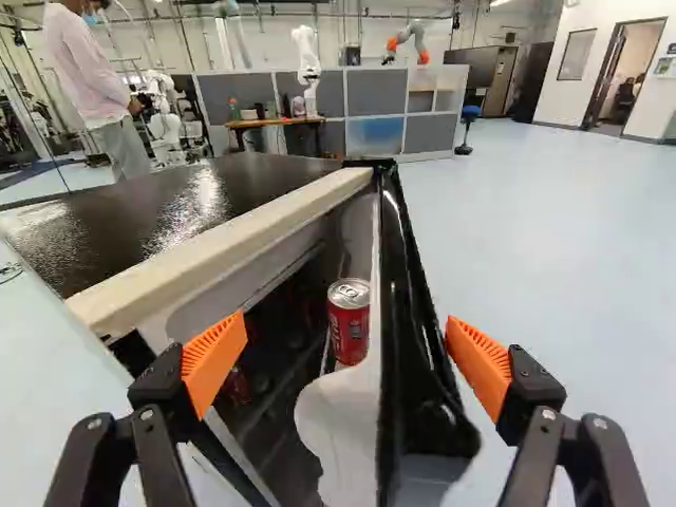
Q: Is the spot at pixel x=620, y=191 located more distant from the camera compared to the spot at pixel x=429, y=222? Reply YES or NO.
A: YES
Q: Tell me the distance from the viewpoint to the spot at pixel x=566, y=105.
A: 596 cm
Q: In terms of distance from the camera, does the spot at pixel x=110, y=397 exceed the spot at pixel x=297, y=318? Reply YES or NO.
A: YES
Q: Would the spot at pixel x=133, y=457 be farther from the viewpoint than the spot at pixel x=489, y=191? Reply YES or NO.
A: NO
Q: In three-dimensional space, how far apart are the spot at pixel x=566, y=105 and the spot at pixel x=620, y=191?
A: 517 cm
